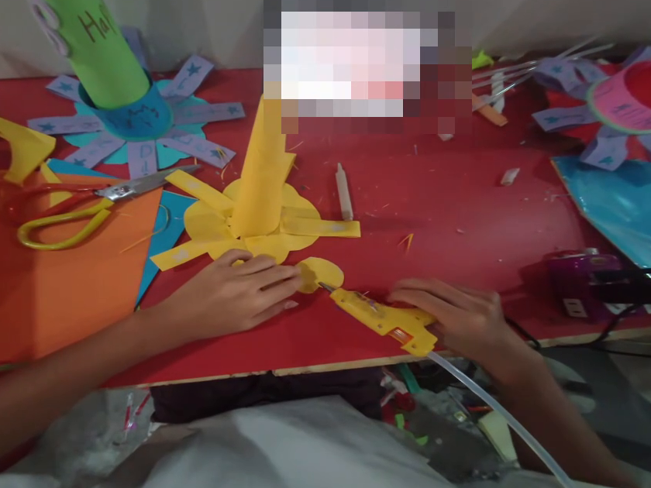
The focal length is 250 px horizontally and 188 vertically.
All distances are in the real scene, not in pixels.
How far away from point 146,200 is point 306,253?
0.22 meters

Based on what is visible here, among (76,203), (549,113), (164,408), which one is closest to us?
(76,203)

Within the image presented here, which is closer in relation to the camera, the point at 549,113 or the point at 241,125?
the point at 241,125

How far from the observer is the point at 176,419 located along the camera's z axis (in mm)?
295

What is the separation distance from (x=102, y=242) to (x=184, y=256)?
107 millimetres

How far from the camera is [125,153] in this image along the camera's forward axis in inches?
10.99

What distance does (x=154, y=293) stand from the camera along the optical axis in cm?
24.2

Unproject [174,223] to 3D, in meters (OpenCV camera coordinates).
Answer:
(-0.184, -0.036, 0.269)

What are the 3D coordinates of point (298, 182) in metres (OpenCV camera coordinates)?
(-0.038, -0.108, 0.338)

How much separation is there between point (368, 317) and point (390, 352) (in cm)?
9.0

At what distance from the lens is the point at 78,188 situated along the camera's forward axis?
9.52 inches

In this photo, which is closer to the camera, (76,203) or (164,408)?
(76,203)

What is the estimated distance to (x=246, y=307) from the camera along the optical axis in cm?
21.4

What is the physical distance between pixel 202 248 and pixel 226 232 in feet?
0.13

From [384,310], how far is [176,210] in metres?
0.28

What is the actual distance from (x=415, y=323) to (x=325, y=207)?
20.1 centimetres

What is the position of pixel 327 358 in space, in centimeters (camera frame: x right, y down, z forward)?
(0.2, 17.4, 28.2)

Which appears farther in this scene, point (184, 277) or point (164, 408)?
point (164, 408)

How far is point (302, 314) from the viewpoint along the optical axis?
0.937 ft

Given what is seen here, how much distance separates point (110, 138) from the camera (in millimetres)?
278

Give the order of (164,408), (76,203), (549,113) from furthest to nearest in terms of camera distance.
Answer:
(549,113), (164,408), (76,203)

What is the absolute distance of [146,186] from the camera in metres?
0.27

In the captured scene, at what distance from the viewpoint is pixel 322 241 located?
1.054 feet
